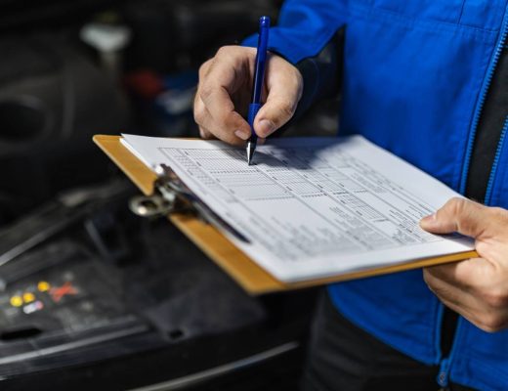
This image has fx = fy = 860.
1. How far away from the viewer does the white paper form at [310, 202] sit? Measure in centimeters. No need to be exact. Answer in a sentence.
In this image, the depth of the white paper form at [310, 202] is roughly 78 cm.
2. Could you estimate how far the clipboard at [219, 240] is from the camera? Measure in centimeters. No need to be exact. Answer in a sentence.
In camera coordinates, the clipboard at [219, 240] has a depth of 69 cm.
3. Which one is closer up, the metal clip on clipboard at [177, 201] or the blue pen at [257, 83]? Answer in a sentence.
Between the blue pen at [257, 83] and the metal clip on clipboard at [177, 201], the nearer to the camera turns out to be the metal clip on clipboard.
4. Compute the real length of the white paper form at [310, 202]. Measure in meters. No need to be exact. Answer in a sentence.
A ruler laid along the white paper form at [310, 202] would read about 0.33 m.
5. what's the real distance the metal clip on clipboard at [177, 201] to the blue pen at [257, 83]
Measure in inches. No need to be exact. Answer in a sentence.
distance from the metal clip on clipboard at [177, 201] to the blue pen at [257, 83] is roughly 7 in
